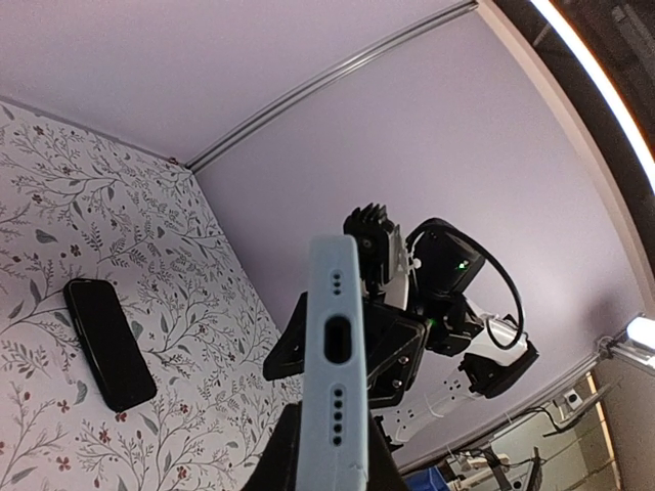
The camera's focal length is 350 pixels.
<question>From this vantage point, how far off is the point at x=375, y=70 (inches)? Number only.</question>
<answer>33.2</answer>
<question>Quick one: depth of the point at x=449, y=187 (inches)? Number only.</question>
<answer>32.2</answer>
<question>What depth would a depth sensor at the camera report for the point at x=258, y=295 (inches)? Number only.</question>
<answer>34.0</answer>
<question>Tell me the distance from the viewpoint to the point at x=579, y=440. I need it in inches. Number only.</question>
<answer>126.3</answer>
